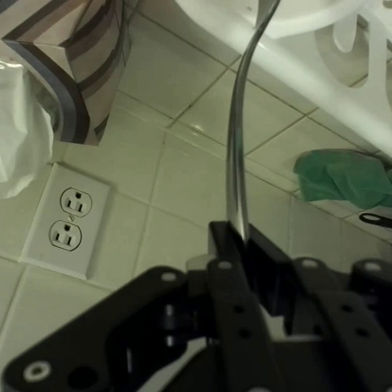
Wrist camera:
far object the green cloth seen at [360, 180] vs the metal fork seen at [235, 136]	The green cloth
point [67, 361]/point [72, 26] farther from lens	Point [72, 26]
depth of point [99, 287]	41 centimetres
